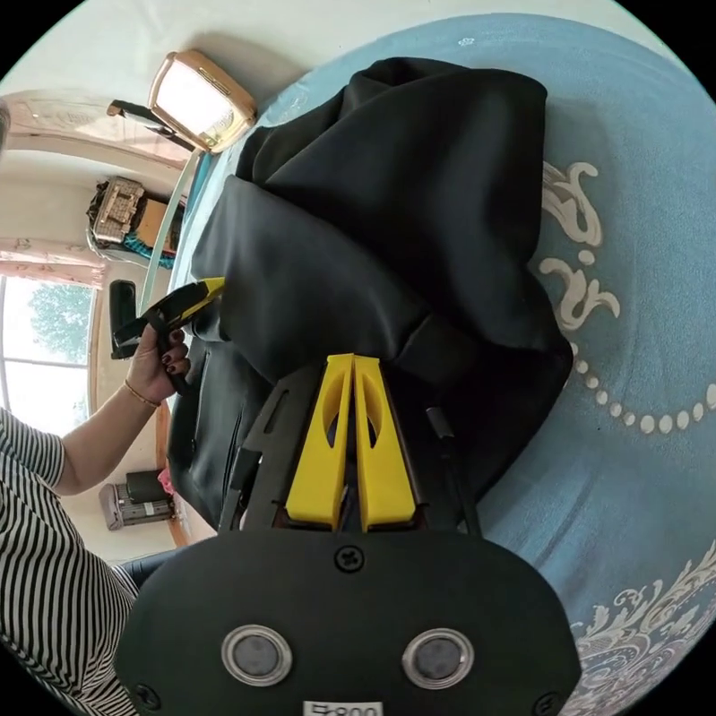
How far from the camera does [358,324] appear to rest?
0.160m

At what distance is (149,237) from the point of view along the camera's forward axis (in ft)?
4.687

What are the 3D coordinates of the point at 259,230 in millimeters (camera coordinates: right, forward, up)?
(-93, 211, 121)

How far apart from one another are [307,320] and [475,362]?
4.84 inches

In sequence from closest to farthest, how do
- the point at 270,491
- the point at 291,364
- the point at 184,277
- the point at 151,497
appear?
the point at 270,491 < the point at 291,364 < the point at 184,277 < the point at 151,497

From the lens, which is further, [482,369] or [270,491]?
[482,369]

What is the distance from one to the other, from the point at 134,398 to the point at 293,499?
0.337m

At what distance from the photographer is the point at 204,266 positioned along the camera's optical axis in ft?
1.160

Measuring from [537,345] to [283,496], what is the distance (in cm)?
12.1

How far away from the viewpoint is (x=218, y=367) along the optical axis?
0.357m

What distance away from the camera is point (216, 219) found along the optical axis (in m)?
0.329

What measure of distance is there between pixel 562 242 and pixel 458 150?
8.3 cm

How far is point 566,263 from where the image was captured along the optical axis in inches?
4.39

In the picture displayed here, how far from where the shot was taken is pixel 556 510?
100mm

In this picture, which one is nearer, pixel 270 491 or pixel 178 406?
pixel 270 491

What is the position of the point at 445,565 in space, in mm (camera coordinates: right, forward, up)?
(19, 41, -44)

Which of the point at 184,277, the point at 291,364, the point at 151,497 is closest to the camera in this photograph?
the point at 291,364

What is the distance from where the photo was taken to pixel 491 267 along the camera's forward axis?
0.111m

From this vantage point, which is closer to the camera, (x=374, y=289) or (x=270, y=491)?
(x=270, y=491)

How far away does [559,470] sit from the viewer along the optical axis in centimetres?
10.4

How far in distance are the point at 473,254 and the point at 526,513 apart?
0.150 metres

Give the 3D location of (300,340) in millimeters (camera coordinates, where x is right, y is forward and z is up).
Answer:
(-46, 195, 14)

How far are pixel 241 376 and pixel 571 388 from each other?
334mm
